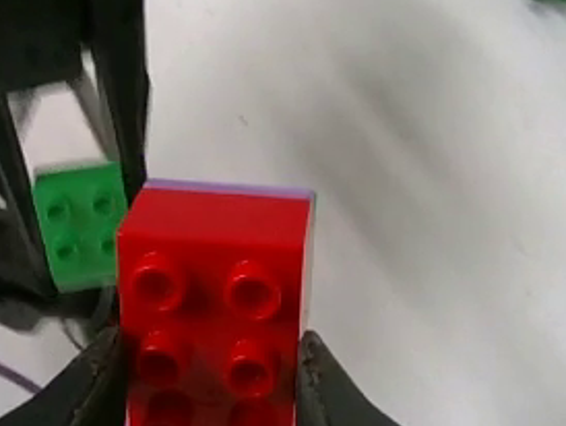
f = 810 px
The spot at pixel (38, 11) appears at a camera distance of 0.30 m.
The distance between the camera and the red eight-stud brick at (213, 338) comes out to 0.14 m.
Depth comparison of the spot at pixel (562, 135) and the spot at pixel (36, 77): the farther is the spot at pixel (562, 135).
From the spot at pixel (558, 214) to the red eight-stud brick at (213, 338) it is 0.29 m.
